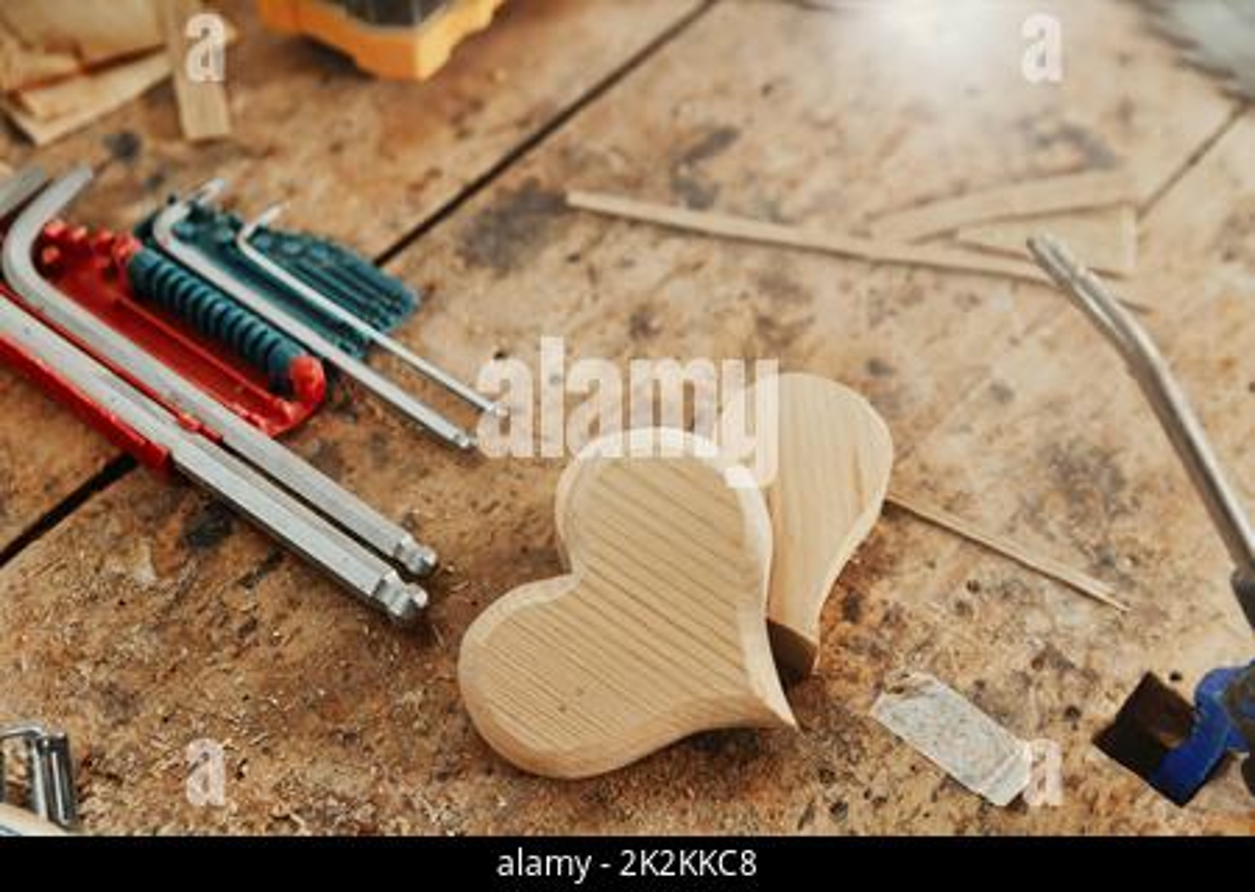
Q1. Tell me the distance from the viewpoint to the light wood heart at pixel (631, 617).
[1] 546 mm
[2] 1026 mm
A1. [1]

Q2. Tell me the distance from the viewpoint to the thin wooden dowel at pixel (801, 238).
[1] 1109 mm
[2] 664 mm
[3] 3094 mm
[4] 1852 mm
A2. [2]

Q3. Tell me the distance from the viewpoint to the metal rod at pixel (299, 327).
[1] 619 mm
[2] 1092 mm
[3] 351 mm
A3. [1]

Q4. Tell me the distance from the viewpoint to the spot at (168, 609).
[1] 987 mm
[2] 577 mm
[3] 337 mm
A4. [2]

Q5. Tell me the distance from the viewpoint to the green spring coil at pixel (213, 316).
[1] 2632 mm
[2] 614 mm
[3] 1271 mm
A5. [2]

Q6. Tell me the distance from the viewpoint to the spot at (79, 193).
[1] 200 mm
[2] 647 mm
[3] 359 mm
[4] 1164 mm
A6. [2]

